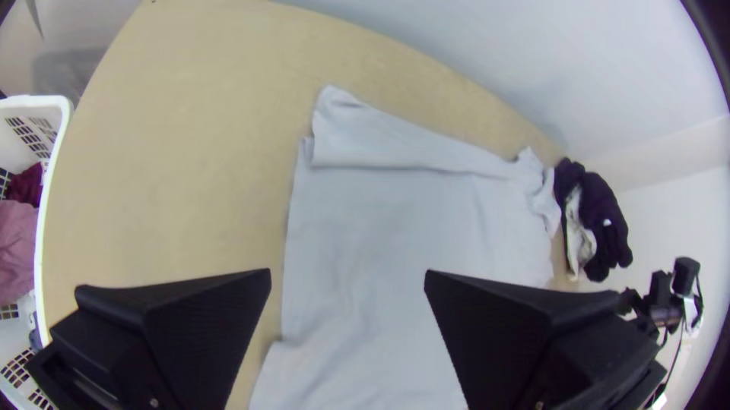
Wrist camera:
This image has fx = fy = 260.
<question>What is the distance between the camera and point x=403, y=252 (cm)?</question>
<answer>Close to 32.1 centimeters.</answer>
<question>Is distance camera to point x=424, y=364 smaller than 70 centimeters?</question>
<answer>yes</answer>
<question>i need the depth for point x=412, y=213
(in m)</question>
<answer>Close to 0.335 meters.</answer>
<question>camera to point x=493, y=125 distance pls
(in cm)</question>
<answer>44.9 centimeters or so.</answer>
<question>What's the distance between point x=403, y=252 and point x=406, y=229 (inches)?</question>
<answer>Roughly 1.2 inches.</answer>
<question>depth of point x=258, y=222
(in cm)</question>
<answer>The depth is 26.0 centimeters.</answer>
